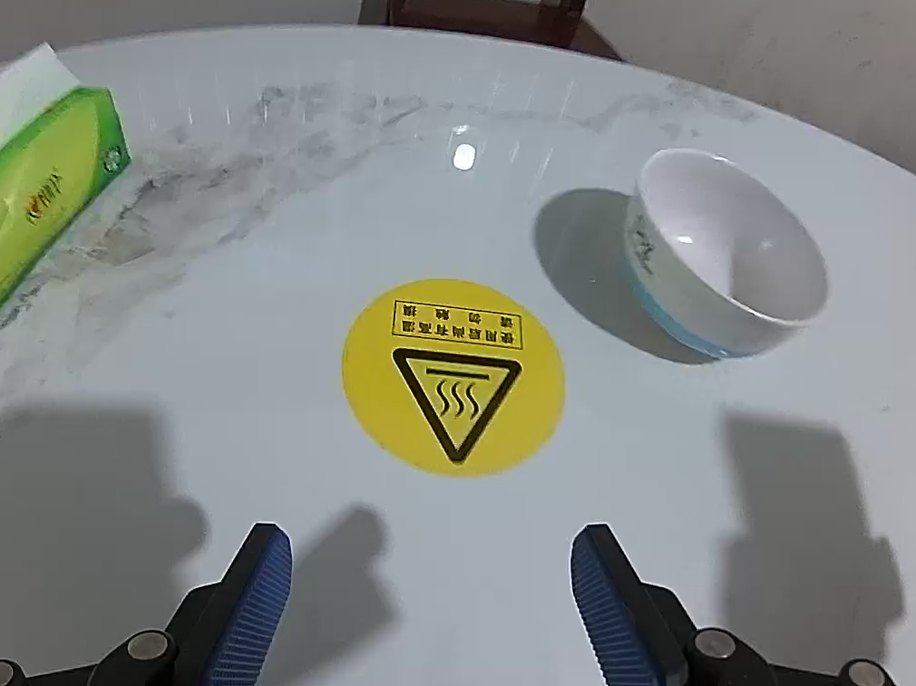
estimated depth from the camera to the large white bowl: 29 centimetres
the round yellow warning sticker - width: 10 centimetres
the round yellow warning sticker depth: 24 centimetres
